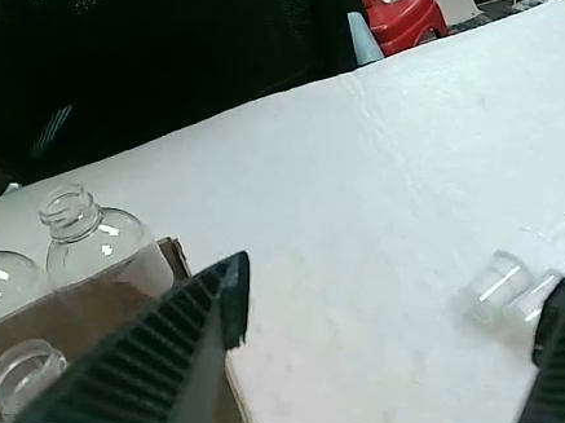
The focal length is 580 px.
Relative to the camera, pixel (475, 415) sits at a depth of 9.4 inches.
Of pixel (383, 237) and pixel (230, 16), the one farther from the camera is pixel (230, 16).
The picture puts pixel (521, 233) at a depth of 11.0 inches.
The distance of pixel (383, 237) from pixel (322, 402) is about 4.0 inches.
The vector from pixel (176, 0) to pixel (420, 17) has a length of 45.6 inches.
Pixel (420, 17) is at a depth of 62.4 inches.
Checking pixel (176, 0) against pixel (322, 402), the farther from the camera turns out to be pixel (176, 0).
